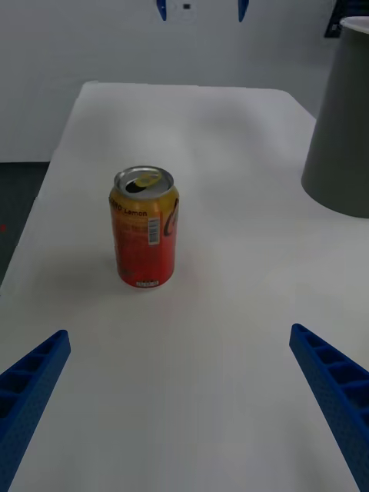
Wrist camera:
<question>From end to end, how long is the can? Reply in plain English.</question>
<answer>A ruler laid along the can would read about 5 in.</answer>
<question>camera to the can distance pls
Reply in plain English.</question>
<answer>The photo places the can at a depth of 10 in.</answer>
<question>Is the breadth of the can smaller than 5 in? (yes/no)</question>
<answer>yes</answer>
